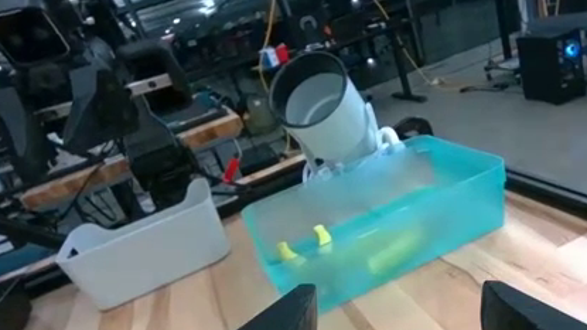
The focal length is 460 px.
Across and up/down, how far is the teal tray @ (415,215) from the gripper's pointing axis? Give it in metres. Right 0.036 m; down 0.081 m.
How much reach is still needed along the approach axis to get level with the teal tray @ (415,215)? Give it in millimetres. 305 mm.
